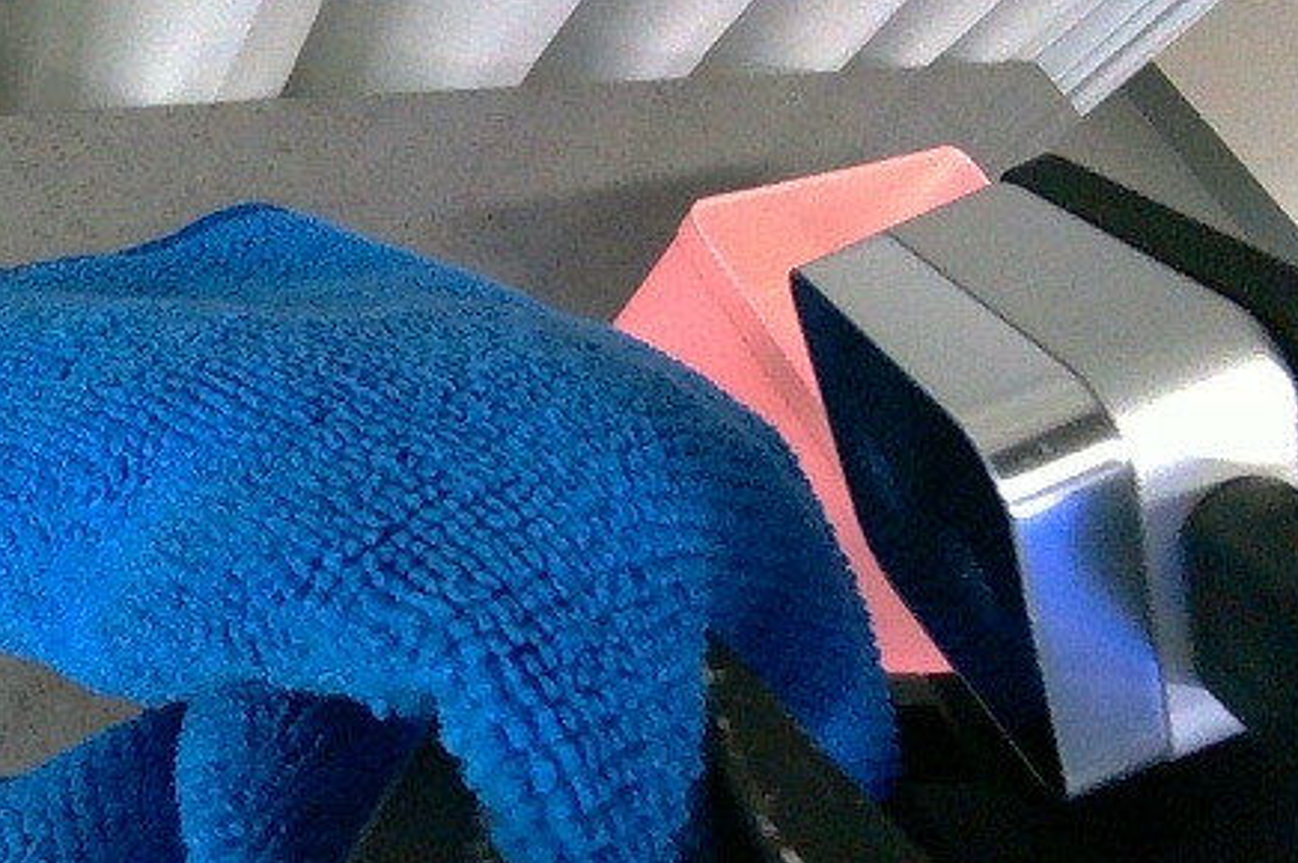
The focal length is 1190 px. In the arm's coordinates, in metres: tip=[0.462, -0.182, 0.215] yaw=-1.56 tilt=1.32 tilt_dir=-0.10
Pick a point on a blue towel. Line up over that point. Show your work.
Blue towel: at (305, 489)
Going straight down, the gripper lands at: (576, 661)
Gap right in the picture: about -0.028 m
Gap up in the picture: about 0.002 m
Picture right, in the arm's axes = (cos(yaw), sin(yaw)) = (cos(-1.56), sin(-1.56)) = (0.011, -1.000)
Picture up, in the arm's axes = (-sin(yaw), cos(yaw)) = (1.000, 0.011)
Move = gap right * picture right + gap up * picture up = -0.028 * (0.011, -1.000) + 0.002 * (1.000, 0.011) = (0.002, 0.028) m
Target = tip + move = (0.462, -0.182) + (0.002, 0.028) = (0.464, -0.154) m
Length of the move = sqrt(0.002^2 + 0.028^2) = 0.028 m
Lined up already (within 0.02 m)? 0.028 >= 0.02, so no
